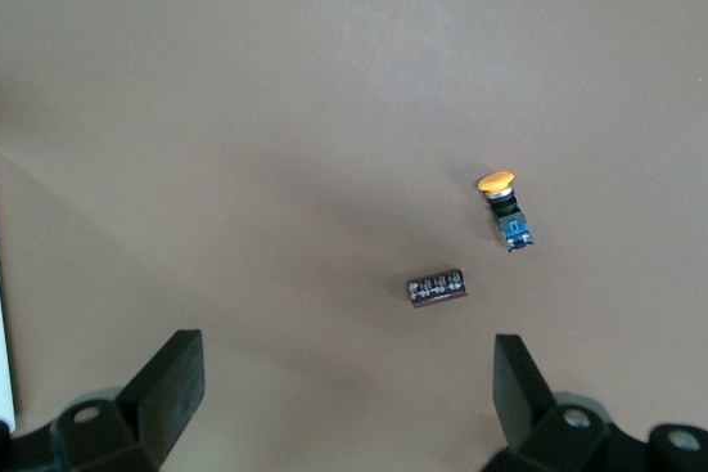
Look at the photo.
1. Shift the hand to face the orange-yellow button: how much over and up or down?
Right: 131 millimetres / up: 1 millimetre.
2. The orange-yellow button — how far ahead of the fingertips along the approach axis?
Around 354 millimetres.
